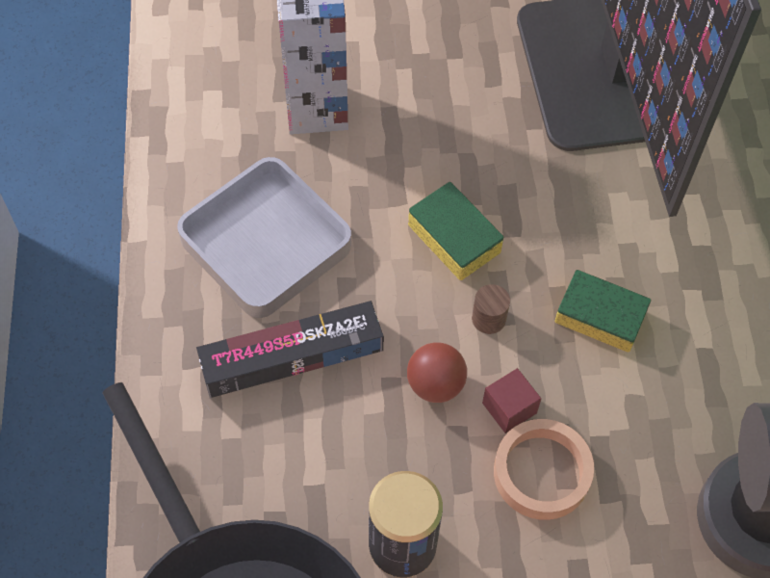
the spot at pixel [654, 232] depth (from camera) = 1.38 m
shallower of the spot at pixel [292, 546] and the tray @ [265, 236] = the spot at pixel [292, 546]
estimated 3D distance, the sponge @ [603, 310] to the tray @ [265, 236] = 0.38 m
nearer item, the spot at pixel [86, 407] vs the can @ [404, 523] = the can @ [404, 523]
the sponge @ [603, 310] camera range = 1.30 m
